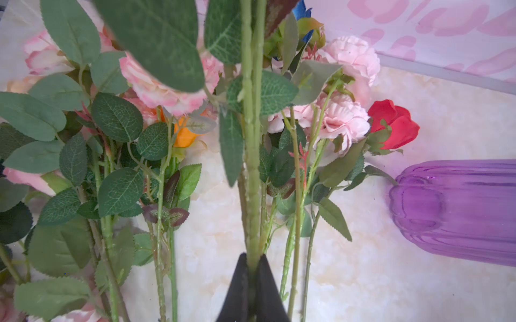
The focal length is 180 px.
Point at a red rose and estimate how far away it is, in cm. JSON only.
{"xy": [384, 110], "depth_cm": 22.2}
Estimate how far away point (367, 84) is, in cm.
19.3
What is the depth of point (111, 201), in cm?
14.9
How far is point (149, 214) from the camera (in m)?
0.19
